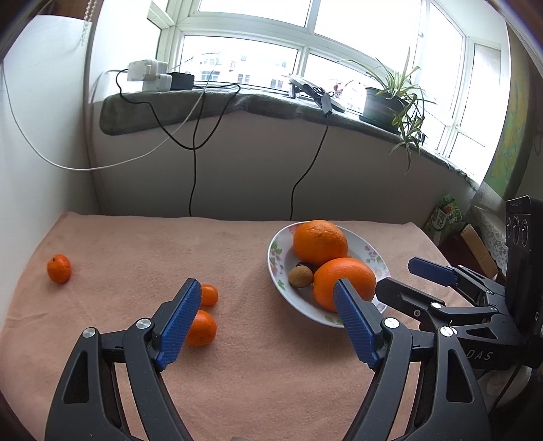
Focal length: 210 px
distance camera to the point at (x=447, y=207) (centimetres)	63
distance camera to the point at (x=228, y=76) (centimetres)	93
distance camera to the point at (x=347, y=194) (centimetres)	54
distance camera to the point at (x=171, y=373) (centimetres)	14
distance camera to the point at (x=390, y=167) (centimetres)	52
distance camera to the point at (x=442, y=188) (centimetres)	63
